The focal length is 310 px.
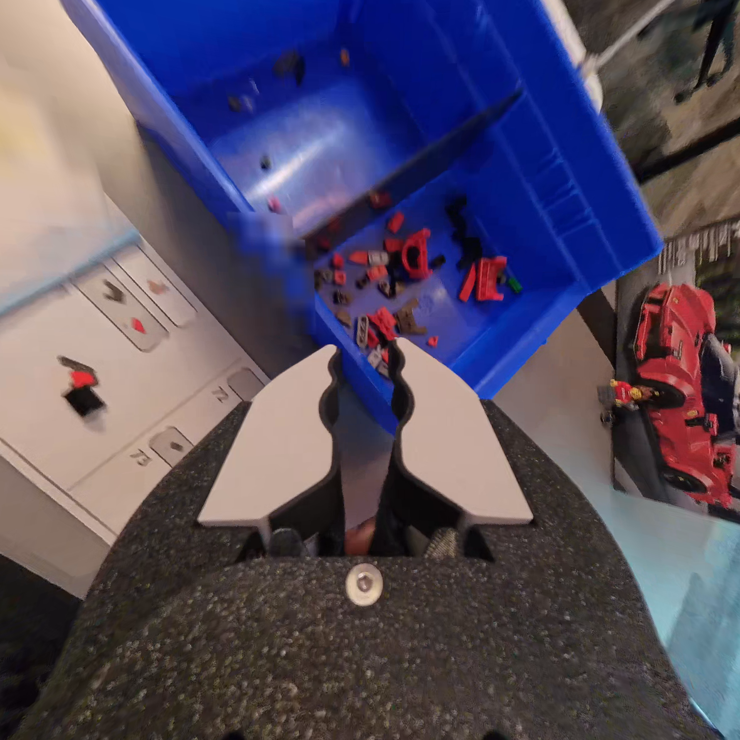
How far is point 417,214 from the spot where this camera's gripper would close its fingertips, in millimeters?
169

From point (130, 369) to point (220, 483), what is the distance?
0.159 metres

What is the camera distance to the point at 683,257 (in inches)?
11.85

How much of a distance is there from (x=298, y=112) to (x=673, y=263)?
0.371 metres

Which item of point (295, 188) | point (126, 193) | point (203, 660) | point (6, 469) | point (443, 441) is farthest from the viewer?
point (295, 188)

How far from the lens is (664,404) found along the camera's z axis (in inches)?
11.80

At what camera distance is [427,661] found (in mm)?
42

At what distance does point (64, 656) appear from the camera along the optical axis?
46mm

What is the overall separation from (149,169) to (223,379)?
0.136 meters

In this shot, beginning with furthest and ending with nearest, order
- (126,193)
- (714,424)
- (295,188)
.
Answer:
(714,424)
(295,188)
(126,193)

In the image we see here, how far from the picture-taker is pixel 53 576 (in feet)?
0.551

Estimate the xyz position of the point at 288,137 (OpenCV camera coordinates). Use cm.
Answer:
(-5.8, -16.5, 22.1)

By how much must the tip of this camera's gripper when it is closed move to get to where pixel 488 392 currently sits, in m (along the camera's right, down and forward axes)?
(0.082, 0.025, 0.067)

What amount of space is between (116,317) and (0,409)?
0.234 feet

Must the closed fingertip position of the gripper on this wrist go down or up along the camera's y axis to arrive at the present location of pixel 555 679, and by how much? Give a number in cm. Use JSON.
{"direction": "down", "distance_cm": 5.0}

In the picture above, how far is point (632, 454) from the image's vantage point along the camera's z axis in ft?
1.048

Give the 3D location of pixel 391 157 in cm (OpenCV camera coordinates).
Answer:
(1.8, -17.1, 25.0)

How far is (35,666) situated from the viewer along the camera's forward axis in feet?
0.489

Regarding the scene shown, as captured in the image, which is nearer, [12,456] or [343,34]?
[12,456]

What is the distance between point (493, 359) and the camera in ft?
0.749

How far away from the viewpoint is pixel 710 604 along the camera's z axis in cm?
163.0

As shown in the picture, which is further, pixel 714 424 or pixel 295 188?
pixel 714 424

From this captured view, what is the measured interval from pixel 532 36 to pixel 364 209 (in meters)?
0.140

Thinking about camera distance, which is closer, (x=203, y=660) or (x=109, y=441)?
(x=203, y=660)

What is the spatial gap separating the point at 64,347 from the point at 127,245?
6.8cm

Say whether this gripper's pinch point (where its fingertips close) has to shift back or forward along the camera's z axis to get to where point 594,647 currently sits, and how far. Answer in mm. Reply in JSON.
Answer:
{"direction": "back", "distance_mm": 101}

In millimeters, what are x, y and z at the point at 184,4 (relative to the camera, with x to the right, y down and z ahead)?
(-97, -191, 162)
